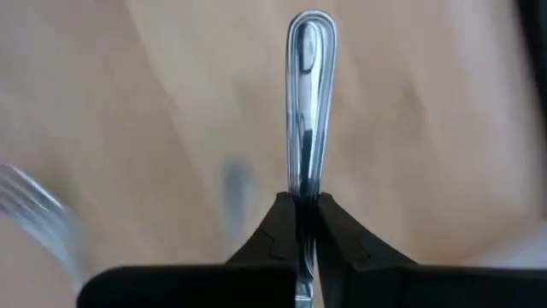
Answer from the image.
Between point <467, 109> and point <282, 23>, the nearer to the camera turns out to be point <282, 23>.
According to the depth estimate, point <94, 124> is 181 millimeters from the camera.
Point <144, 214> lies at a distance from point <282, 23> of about 167 millimeters.
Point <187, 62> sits 188 millimeters from the camera.
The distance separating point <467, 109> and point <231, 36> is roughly 206 millimeters.
